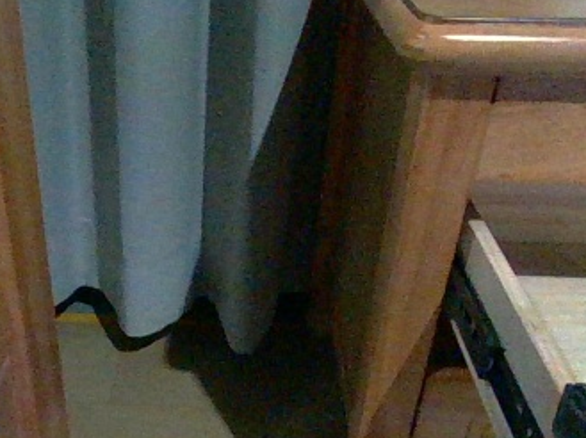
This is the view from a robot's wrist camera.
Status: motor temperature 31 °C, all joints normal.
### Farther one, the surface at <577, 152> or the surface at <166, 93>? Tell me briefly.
The surface at <166, 93> sits farther back.

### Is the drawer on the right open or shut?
Open

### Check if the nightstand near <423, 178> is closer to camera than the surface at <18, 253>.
Nope

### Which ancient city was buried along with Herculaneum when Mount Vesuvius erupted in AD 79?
Pompeii was buried along with Herculaneum in that eruption.

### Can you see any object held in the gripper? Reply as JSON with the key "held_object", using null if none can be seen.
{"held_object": null}

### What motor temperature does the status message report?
31 °C

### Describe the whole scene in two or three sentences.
A wooden piece of furniture with a rounded top edge stands on the right, with its drawer pulled out and a dark metal runner showing. To its left, a pale blue curtain with a dark lower edge hangs just above the floor. Another strip of wood runs down the left edge of the photo, and the area behind the furniture is in shadow.

